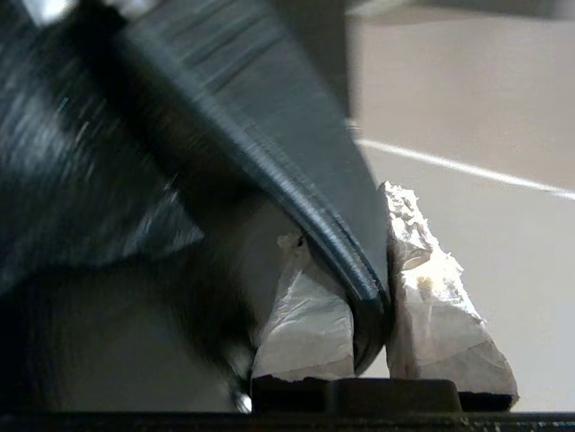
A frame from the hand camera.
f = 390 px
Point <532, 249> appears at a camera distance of 15 inches.
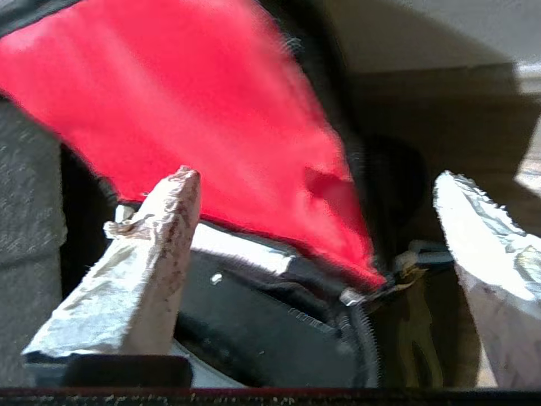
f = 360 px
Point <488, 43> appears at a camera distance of 8 inches.
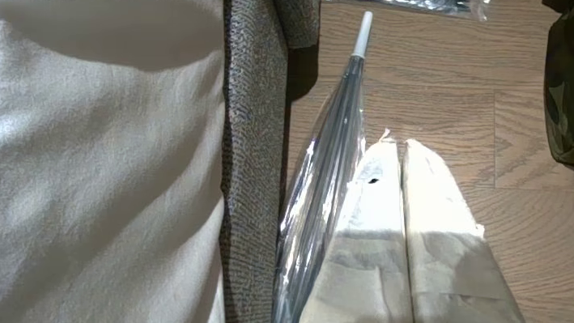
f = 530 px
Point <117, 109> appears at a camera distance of 8 inches.
